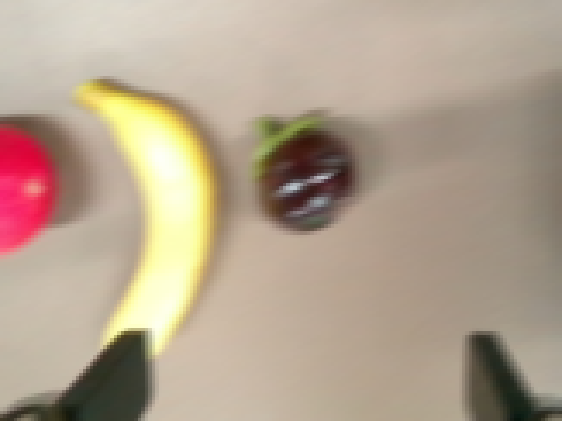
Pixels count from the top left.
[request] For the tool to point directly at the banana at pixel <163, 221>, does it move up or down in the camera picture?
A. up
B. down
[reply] A. up
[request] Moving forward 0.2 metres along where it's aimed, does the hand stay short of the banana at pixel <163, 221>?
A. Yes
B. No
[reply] B. No
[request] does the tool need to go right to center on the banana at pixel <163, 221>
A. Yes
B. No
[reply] B. No
